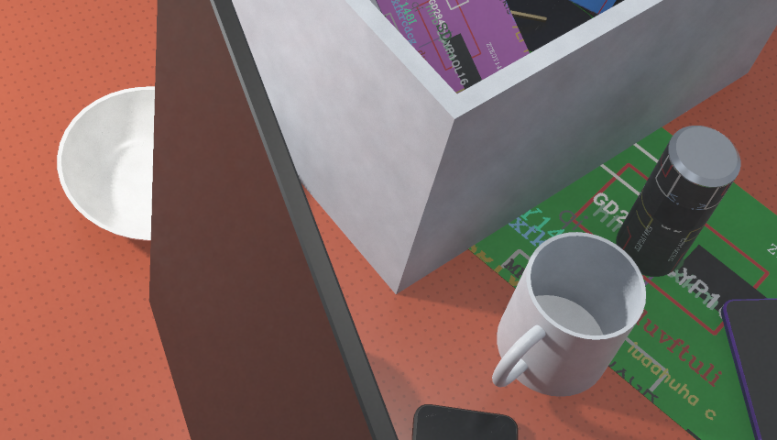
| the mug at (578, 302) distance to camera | 40.7 inches |
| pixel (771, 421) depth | 39.6 inches |
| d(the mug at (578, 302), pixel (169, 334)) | 14.2 inches |
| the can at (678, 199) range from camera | 38.5 inches |
